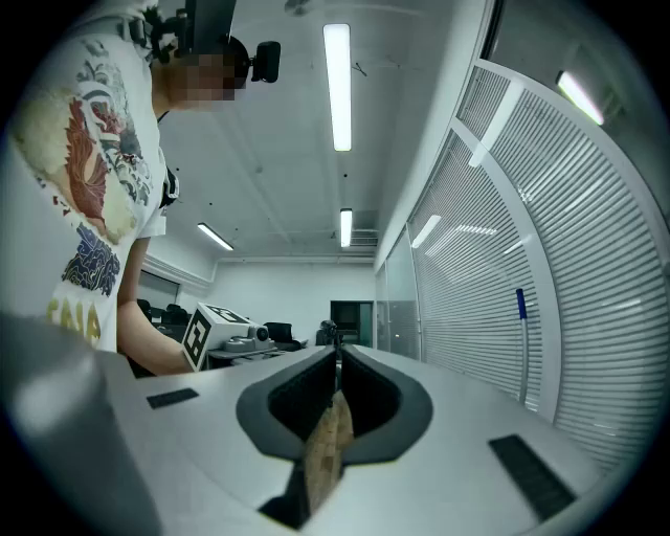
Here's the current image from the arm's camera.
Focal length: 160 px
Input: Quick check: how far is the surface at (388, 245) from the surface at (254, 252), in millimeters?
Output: 3846 mm
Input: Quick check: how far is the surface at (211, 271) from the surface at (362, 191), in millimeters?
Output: 4830 mm
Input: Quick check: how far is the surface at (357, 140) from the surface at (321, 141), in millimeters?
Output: 556 mm
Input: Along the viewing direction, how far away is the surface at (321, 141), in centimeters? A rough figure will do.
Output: 205 cm
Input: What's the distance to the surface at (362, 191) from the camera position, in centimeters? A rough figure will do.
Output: 308 cm
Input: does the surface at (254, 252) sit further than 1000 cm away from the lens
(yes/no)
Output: no
